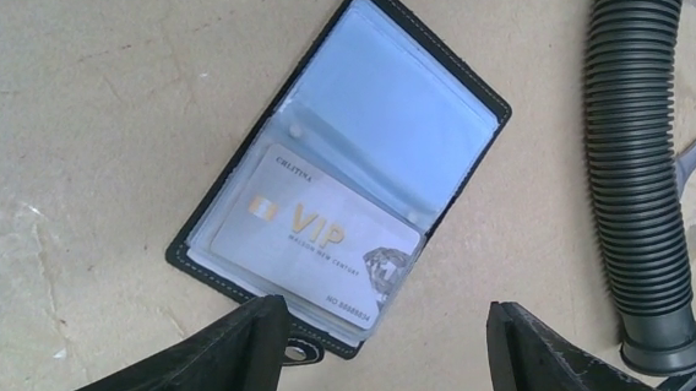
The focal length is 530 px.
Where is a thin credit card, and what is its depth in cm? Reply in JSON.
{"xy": [306, 234], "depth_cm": 24.1}
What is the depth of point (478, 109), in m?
0.274
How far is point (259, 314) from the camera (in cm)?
12.5
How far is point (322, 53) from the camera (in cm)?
23.7
